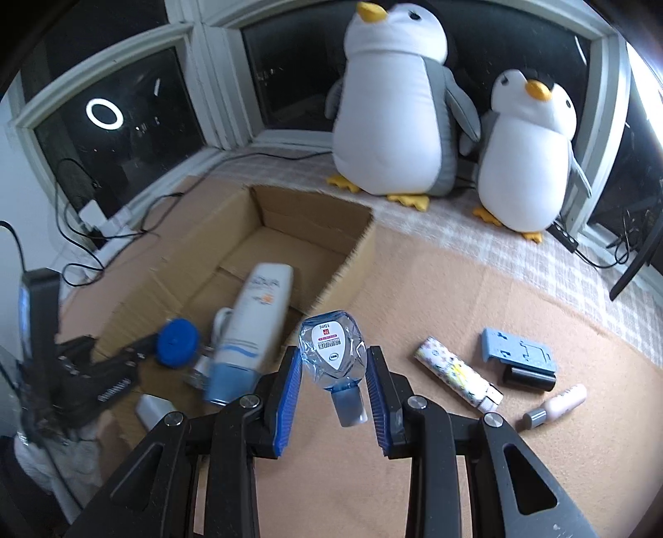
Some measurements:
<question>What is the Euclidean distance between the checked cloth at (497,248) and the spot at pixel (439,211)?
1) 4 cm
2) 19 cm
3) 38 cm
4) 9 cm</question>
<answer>4</answer>
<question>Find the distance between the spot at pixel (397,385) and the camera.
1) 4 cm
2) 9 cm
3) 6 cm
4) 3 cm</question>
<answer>2</answer>
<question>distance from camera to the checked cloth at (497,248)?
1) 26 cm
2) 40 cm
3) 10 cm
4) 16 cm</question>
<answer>1</answer>
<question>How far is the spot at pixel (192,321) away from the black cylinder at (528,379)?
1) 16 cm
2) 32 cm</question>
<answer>2</answer>
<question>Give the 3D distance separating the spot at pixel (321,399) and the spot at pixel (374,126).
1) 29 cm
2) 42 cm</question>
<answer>1</answer>
